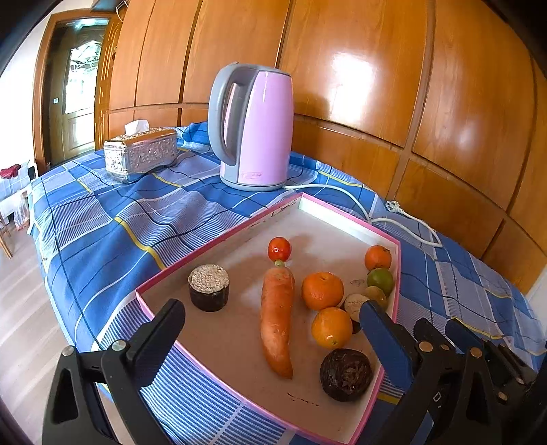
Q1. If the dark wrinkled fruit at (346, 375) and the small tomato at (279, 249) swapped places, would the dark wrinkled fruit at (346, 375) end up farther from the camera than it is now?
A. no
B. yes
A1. B. yes

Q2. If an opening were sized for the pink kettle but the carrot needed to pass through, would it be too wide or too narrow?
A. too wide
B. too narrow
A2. A. too wide

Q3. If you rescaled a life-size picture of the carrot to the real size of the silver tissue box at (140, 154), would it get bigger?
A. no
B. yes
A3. B. yes

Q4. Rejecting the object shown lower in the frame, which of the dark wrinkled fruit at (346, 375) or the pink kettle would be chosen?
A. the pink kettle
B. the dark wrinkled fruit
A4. A. the pink kettle

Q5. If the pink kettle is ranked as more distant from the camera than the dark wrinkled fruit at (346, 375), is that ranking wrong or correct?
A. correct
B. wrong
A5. A. correct

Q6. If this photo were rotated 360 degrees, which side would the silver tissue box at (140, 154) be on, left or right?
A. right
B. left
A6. B. left

